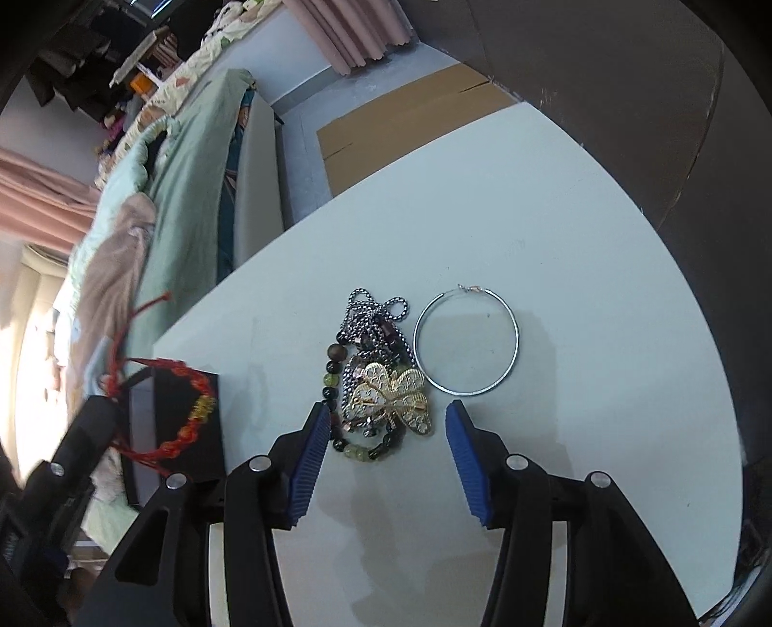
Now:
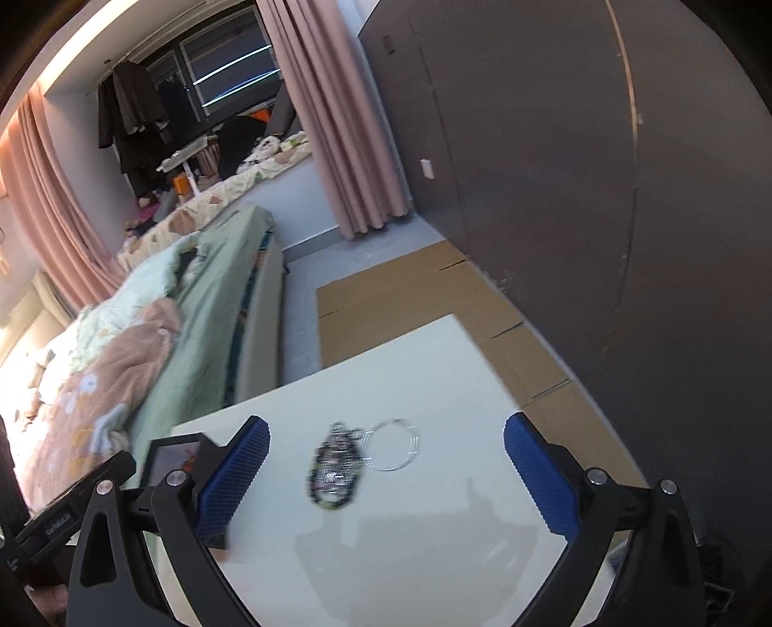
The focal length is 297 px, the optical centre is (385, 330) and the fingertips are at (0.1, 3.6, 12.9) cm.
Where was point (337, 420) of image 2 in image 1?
[359, 287]
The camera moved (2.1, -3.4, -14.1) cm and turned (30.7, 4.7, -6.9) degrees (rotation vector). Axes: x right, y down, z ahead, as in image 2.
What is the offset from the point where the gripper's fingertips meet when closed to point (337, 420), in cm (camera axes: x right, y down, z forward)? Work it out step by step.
Match in image 1: (359, 287)
Lens distortion: too large to triangulate
Depth ≈ 29.6 cm
Right of the camera ≈ -4.9 cm
Down from the camera ≈ 9.4 cm
Offset = (right, down, depth) − fingertips = (-4.9, 9.4, 29.6) − (0.1, 3.6, 12.9) = (-5.0, 5.8, 16.7) cm
Between the fingers? no
